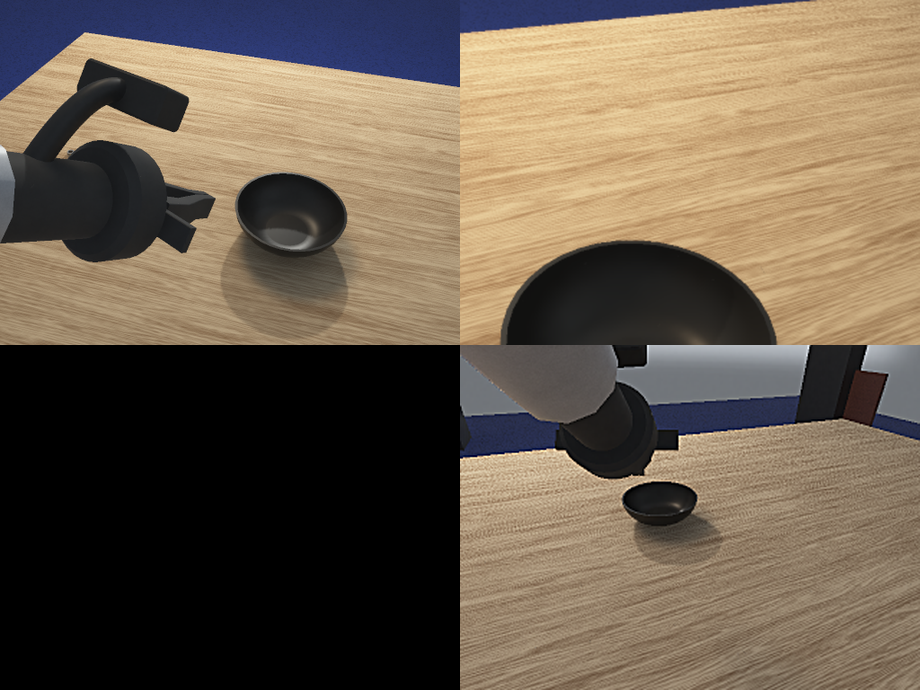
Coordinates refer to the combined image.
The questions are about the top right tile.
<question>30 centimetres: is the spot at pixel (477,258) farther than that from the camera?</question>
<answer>Yes</answer>
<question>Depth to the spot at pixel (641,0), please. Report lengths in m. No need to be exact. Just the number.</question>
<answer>2.82</answer>
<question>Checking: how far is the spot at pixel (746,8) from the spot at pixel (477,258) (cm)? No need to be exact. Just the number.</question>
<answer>55</answer>
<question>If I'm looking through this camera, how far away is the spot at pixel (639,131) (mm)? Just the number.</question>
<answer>536</answer>
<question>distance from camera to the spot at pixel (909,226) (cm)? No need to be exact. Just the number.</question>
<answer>47</answer>
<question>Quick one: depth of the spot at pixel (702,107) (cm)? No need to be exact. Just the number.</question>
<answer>58</answer>
